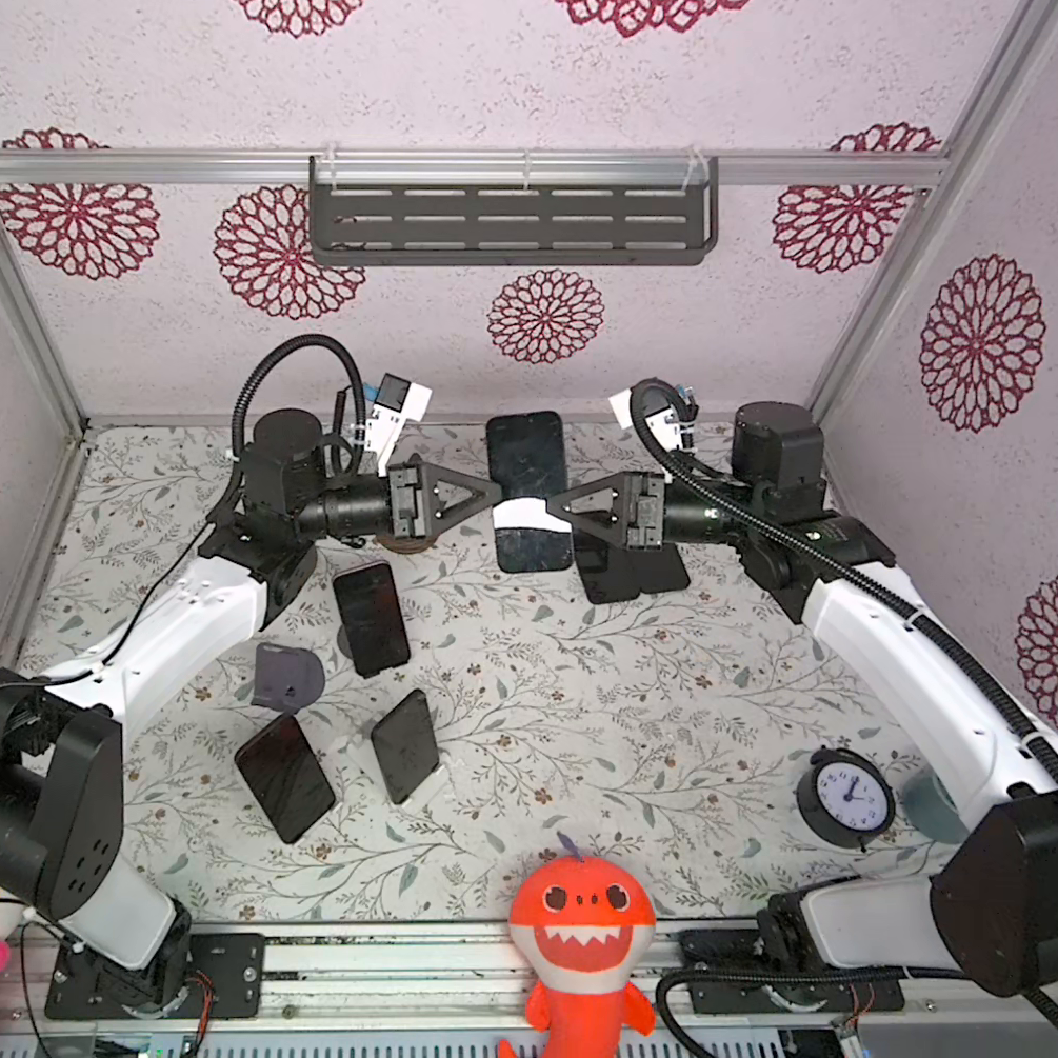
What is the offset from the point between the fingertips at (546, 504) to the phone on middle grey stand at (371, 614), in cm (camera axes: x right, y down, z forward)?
-17.1, 12.9, 18.6
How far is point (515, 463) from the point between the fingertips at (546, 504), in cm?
4.8
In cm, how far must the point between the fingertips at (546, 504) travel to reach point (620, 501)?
6.8
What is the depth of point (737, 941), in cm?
76.8
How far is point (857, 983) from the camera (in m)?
0.745
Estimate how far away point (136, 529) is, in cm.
111.2
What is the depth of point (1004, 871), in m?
0.420
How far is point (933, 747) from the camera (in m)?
0.483
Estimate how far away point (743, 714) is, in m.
0.933
